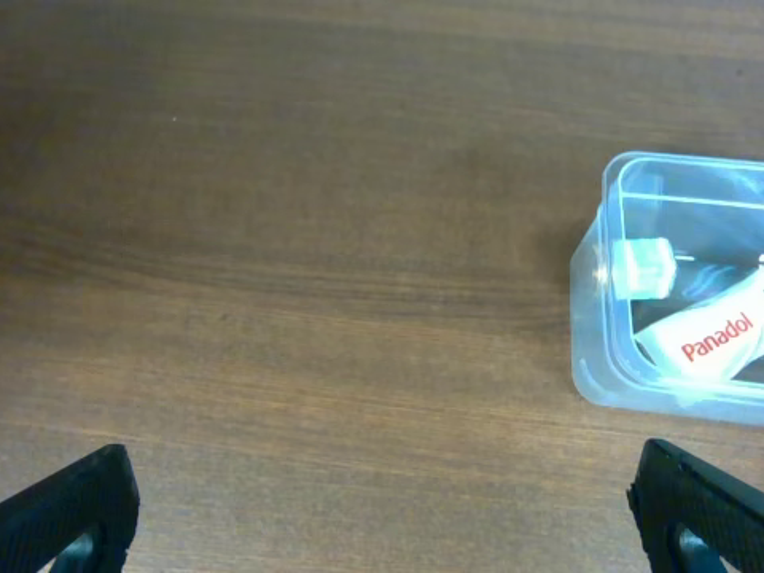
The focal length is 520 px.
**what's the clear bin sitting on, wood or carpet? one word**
wood

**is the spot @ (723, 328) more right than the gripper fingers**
Yes.

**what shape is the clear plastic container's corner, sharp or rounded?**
rounded

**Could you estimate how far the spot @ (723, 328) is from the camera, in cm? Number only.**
31.2

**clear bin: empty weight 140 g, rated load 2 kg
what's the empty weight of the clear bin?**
140 g

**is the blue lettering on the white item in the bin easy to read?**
the lettering is red, and yes

